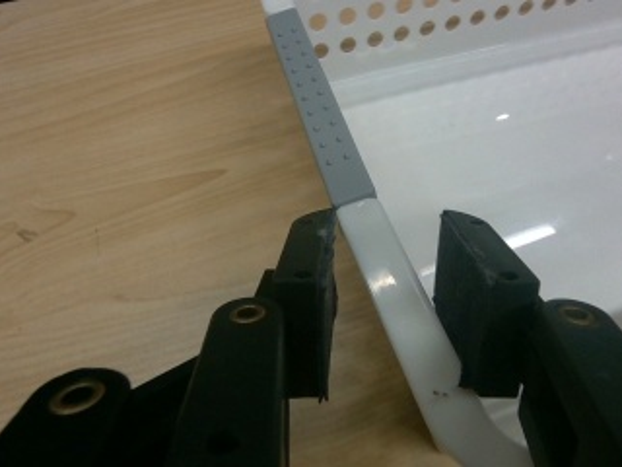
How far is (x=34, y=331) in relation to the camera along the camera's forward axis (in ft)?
0.589

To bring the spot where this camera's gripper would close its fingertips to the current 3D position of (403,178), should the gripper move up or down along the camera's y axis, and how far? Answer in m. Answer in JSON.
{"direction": "up", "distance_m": 0.034}

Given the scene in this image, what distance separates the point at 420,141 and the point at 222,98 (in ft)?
0.367

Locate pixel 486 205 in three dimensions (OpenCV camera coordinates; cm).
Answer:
(8.1, -1.3, 18.8)

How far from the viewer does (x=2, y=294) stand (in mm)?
190

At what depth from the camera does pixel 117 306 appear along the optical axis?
181 mm

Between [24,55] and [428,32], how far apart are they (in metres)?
0.246

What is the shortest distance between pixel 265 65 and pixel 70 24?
5.51 inches

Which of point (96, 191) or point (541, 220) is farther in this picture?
point (96, 191)

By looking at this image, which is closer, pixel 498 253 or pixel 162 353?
pixel 498 253

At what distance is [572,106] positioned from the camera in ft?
0.701

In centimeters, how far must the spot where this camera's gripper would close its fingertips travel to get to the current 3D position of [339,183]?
2.8

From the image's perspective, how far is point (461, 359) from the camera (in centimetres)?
8.7

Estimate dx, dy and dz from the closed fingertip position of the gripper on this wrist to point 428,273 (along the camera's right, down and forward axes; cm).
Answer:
(3.0, 0.9, 6.3)

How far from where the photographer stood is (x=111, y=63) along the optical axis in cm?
26.4

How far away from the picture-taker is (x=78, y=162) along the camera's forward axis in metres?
0.225

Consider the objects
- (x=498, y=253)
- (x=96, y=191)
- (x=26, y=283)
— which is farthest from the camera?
(x=96, y=191)

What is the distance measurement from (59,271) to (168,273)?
4.9cm

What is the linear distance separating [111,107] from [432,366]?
0.228 meters

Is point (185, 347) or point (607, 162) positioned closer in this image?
point (185, 347)

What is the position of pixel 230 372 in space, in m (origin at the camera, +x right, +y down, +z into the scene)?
(-0.011, 0.020, 0.061)

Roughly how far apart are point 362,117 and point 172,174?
0.101 meters

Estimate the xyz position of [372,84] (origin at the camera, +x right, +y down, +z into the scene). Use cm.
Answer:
(3.4, -8.3, 23.3)

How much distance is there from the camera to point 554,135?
8.08 inches

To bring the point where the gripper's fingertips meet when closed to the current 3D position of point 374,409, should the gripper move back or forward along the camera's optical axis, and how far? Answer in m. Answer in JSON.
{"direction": "forward", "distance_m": 0.037}

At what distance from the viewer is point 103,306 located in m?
0.181

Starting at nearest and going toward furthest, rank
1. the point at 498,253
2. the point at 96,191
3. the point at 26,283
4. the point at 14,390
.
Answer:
the point at 498,253 < the point at 14,390 < the point at 26,283 < the point at 96,191
